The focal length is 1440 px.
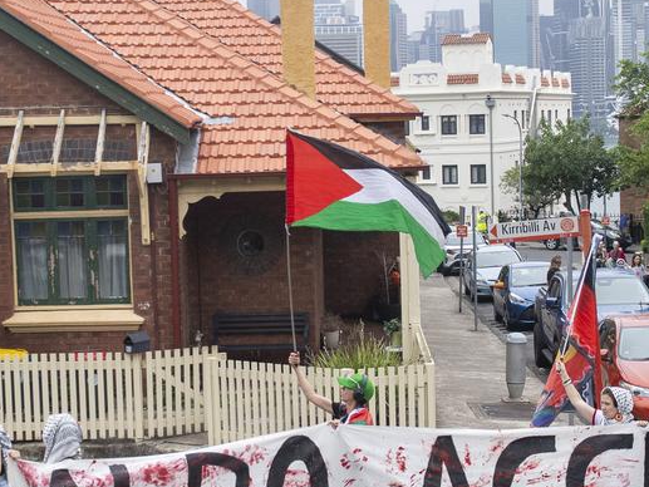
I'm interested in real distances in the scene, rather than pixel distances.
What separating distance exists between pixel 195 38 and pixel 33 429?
706 centimetres

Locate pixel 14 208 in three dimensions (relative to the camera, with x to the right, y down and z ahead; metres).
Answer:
(-3.72, -0.41, 17.42)

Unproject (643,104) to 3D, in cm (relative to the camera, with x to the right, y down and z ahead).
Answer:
(831, -362, 3724)

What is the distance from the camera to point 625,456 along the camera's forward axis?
993 cm

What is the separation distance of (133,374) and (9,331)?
2.63 metres

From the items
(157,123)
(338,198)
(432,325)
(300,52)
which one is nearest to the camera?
(338,198)

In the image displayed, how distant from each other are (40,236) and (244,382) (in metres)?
3.68

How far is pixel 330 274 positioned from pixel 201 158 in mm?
5183

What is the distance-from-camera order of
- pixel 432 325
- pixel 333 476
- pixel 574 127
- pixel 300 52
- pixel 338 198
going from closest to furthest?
1. pixel 333 476
2. pixel 338 198
3. pixel 300 52
4. pixel 432 325
5. pixel 574 127

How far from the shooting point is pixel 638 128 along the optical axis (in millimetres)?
35078

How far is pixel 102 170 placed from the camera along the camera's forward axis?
56.0 ft

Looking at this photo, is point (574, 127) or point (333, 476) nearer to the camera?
point (333, 476)

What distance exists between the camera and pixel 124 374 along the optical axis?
613 inches

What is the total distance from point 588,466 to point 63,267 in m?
9.17

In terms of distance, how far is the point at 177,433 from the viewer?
15.7 meters

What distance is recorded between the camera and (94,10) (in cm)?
2116

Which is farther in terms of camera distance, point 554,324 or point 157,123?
point 554,324

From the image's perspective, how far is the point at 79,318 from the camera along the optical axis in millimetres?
17371

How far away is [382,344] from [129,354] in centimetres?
422

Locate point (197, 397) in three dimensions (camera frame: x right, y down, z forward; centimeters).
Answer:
(-137, 167, 1558)

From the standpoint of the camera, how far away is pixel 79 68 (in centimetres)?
1722

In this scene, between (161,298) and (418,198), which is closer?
(418,198)

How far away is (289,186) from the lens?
516 inches
